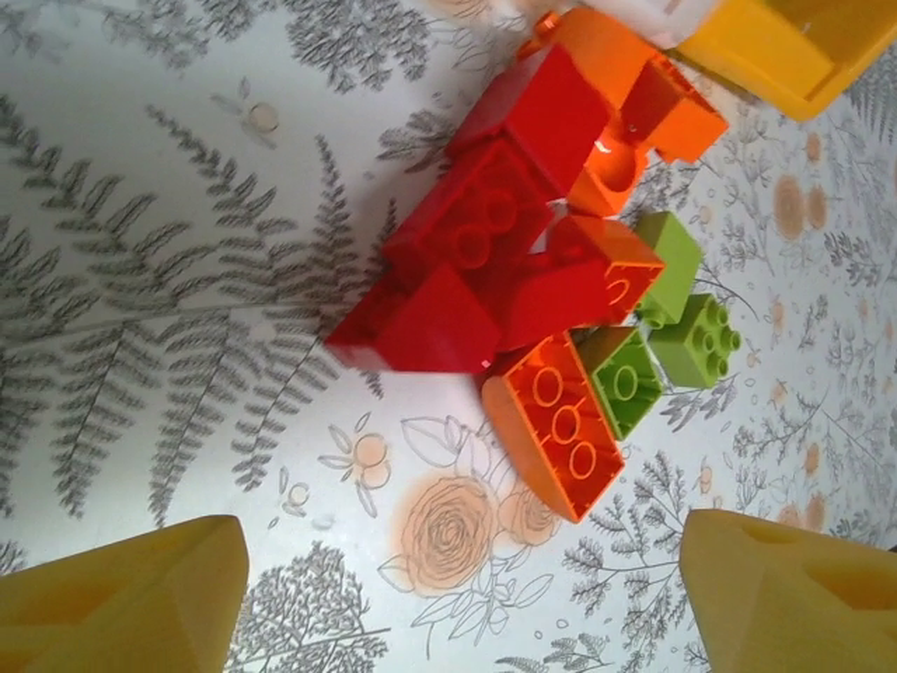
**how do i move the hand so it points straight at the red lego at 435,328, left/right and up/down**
left: 0.3 inches, then up: 0.4 inches

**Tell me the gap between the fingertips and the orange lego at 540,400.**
3.7 inches

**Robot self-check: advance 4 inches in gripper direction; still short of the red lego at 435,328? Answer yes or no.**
no

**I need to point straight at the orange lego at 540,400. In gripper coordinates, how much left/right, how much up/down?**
right: 1.1 inches, then down: 1.0 inches

